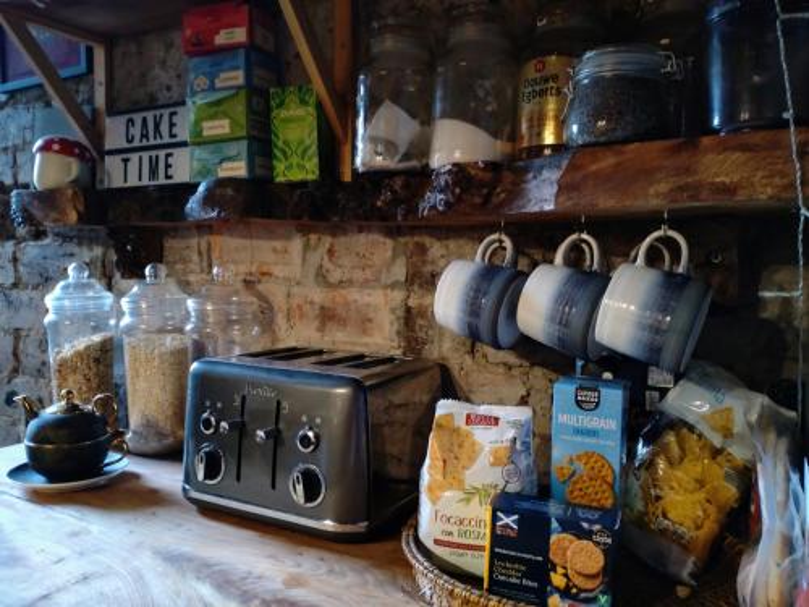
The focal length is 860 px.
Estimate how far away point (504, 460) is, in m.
0.945
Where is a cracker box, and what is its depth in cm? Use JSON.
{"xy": [588, 441], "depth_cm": 95.9}
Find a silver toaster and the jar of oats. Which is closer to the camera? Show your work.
Silver toaster: at (309, 436), depth ≈ 104.3 cm
Jar of oats: at (156, 363), depth ≈ 135.2 cm
Compare the depths: 104.3 < 135.2
Answer: silver toaster
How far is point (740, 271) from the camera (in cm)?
104.8
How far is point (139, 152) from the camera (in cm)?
154.8
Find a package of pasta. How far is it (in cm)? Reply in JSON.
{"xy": [690, 471], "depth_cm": 95.8}
